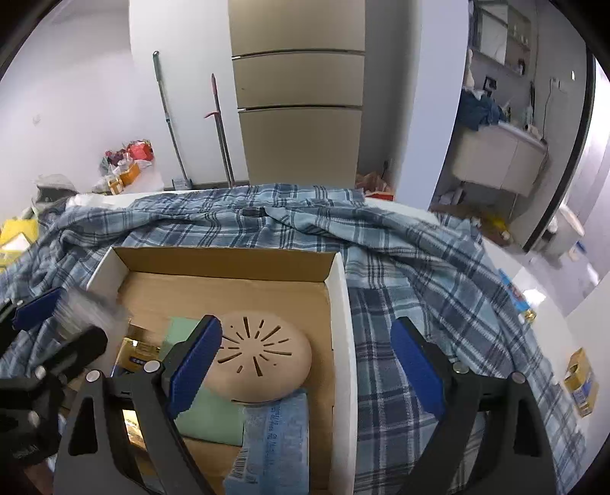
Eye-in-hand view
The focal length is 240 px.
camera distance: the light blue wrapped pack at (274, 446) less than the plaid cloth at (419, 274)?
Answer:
yes
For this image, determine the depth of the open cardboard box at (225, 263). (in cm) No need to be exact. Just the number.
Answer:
20
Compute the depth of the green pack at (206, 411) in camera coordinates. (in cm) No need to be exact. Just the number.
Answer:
12
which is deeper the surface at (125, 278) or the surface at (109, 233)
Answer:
surface at (109, 233)
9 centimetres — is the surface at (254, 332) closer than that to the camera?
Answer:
no
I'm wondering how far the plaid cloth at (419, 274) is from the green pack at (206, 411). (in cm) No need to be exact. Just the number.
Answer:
22
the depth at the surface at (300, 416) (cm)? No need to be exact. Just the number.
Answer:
11
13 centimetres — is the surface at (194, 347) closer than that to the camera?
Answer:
yes
